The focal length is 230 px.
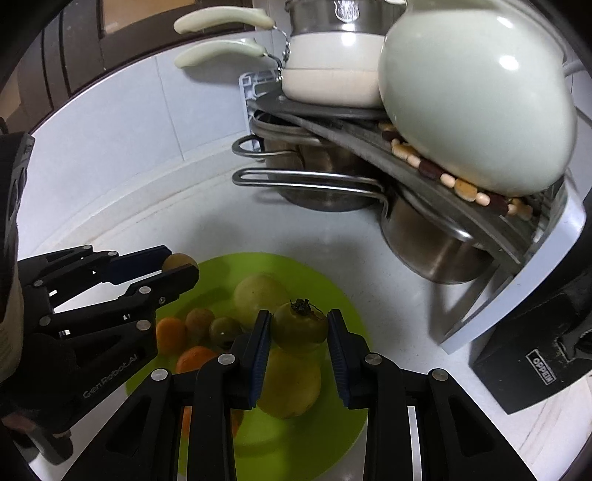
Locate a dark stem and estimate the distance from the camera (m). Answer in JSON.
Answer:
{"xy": [301, 305], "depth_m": 0.109}

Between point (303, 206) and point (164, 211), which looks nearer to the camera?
point (303, 206)

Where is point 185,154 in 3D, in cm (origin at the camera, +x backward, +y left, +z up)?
(-32.9, 19.6, 16.9)

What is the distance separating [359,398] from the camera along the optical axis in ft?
0.205

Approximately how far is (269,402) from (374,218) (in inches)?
9.63

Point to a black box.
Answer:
(536, 366)

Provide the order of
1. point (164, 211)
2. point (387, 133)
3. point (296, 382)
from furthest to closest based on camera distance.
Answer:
1. point (164, 211)
2. point (387, 133)
3. point (296, 382)

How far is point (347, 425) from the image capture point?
0.411 ft

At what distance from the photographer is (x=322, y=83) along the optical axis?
0.178 m

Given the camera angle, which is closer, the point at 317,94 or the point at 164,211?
the point at 317,94

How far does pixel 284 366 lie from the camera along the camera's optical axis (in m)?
0.130

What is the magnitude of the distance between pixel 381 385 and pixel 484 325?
0.342 ft

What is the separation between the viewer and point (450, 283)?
0.693ft

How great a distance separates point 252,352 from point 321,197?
0.739 feet

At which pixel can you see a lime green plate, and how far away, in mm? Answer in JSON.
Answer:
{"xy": [327, 431], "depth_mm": 125}

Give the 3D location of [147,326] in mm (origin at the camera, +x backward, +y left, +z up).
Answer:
(-79, 66, -32)

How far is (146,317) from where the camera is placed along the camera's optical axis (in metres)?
0.090

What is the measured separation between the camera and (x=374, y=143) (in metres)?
0.151

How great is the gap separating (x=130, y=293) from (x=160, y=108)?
31.4cm

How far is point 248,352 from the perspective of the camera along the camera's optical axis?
0.266 feet
